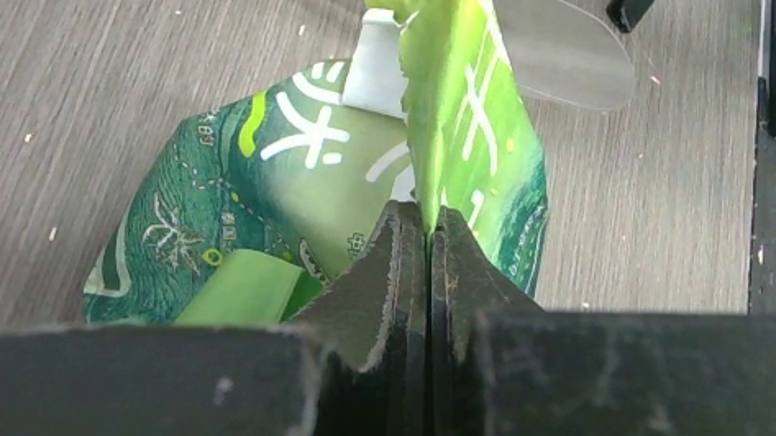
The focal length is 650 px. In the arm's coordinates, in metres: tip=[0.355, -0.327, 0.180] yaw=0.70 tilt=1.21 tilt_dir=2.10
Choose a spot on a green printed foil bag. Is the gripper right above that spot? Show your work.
Green printed foil bag: at (325, 176)
Where the gripper would land: (281, 275)
Offset right in the image ~ -0.020 m (measured in the arm's xy plane; from this camera angle, the point appears right of the landing spot)
Offset up in the image ~ 0.013 m
Image right, in the arm's axes = (cos(yaw), sin(yaw)) = (cos(0.70), sin(0.70)) = (0.765, 0.644)
Image up, in the arm's axes = (-sin(yaw), cos(yaw)) = (-0.644, 0.765)
Move = offset right * image right + offset up * image up = -0.020 * (0.765, 0.644) + 0.013 * (-0.644, 0.765) = (-0.024, -0.003) m
New position = tip + move = (0.355, -0.327) + (-0.024, -0.003) = (0.331, -0.330) m
Length of the move = sqrt((-0.024)**2 + (-0.003)**2) = 0.024 m
Lined up (within 0.02 m)? 0.024 >= 0.02, so no
